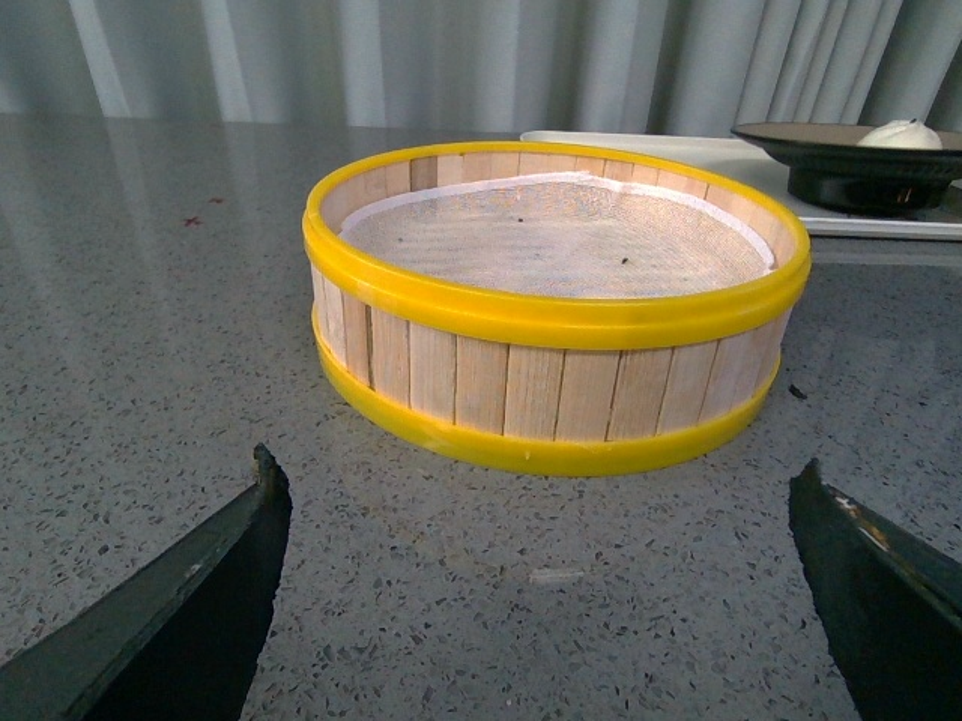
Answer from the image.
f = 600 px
gripper advance to level with the steamer basket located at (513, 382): 8.8 centimeters
